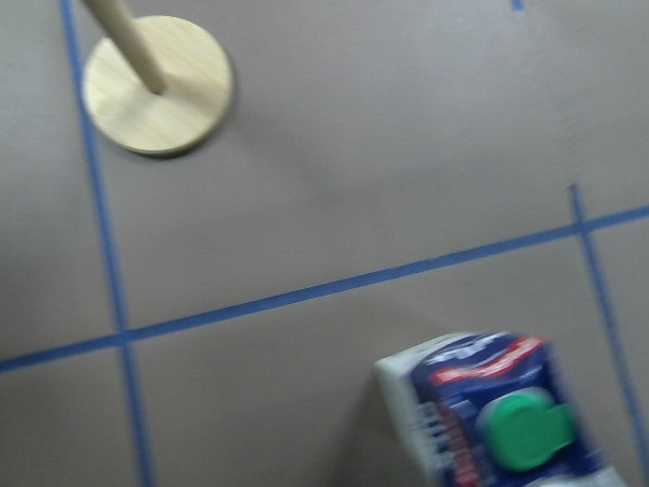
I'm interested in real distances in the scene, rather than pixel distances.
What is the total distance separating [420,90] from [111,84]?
27.4 centimetres

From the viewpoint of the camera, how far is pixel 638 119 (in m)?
0.456

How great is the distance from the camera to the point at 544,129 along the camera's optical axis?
453mm

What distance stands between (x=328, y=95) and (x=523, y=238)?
214 mm

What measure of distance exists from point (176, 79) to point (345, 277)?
228mm

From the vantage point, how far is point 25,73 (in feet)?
1.455

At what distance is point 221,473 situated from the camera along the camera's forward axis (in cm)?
40.3

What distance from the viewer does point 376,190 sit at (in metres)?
0.440

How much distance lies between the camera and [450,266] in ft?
1.421

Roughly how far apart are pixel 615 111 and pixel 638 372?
0.233 meters

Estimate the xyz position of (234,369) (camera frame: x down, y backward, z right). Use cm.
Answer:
(10.5, -41.5, -7.5)

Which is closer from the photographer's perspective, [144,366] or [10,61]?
[144,366]

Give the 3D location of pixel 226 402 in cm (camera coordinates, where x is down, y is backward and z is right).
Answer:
(13.2, -41.1, -8.1)

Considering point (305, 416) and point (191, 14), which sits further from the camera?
point (191, 14)

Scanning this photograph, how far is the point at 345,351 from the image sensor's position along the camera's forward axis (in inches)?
16.59

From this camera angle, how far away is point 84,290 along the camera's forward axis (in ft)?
1.376

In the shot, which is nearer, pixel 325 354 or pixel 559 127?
pixel 325 354

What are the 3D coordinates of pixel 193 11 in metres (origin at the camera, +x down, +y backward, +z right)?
(-0.212, -0.457, -0.119)

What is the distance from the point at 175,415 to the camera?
0.408 meters

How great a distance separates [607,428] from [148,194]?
1.439 ft

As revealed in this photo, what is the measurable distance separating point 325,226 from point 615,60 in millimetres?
311
